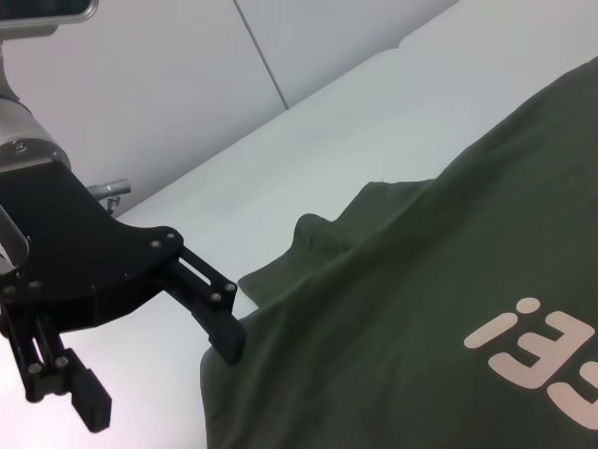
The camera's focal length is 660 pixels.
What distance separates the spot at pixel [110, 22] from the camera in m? 0.733
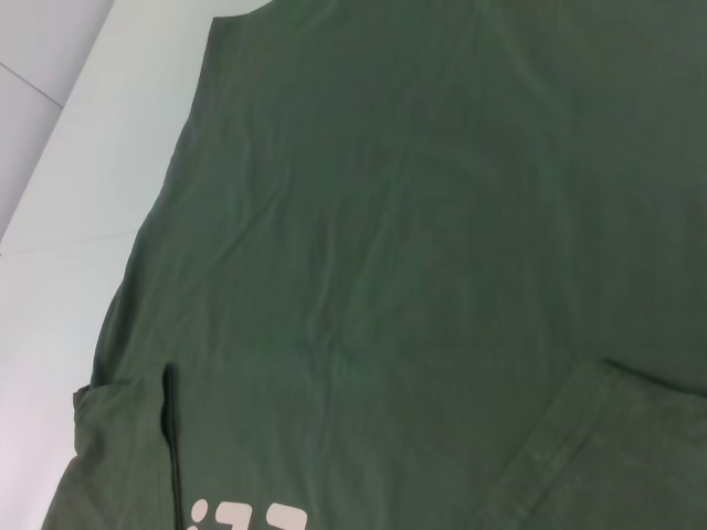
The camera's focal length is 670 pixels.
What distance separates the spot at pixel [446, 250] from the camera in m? 0.392
